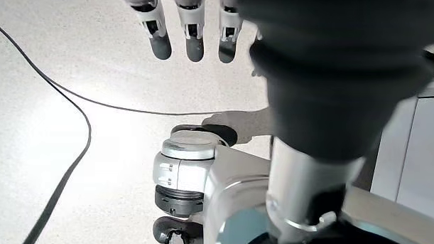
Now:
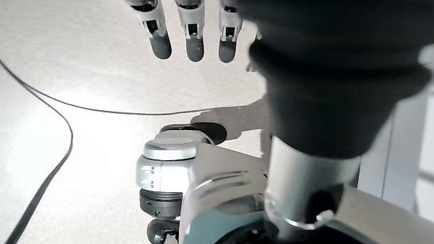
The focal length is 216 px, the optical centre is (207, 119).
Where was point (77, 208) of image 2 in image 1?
[86, 200]
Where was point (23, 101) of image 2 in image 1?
[43, 93]
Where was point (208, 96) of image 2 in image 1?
[221, 99]
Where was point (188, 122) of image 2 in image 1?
[200, 123]
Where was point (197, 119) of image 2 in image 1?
[209, 121]
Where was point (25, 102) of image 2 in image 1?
[44, 94]
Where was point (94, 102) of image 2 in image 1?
[110, 98]
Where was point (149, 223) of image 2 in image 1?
[156, 220]
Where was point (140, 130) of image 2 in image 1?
[154, 129]
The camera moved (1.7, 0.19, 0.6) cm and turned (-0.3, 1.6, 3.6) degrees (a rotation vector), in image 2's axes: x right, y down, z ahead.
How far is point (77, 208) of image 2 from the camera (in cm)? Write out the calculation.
Match in image 1: (86, 200)
Lens distortion: small
Without the rotation = (86, 200) rotated by (0.3, -1.6, -3.6) degrees = (84, 208)
Shift in x = 84 - 77 = 7 px, too small to triangulate
Depth by eye ~ 60.2 cm
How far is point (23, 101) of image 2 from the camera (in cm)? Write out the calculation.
Match in image 1: (43, 93)
Lens distortion: small
Without the rotation = (43, 93) rotated by (0.3, -1.6, -3.6) degrees = (32, 102)
Shift in x = 32 - 23 = 9 px, too small to triangulate
Depth by eye ~ 56.9 cm
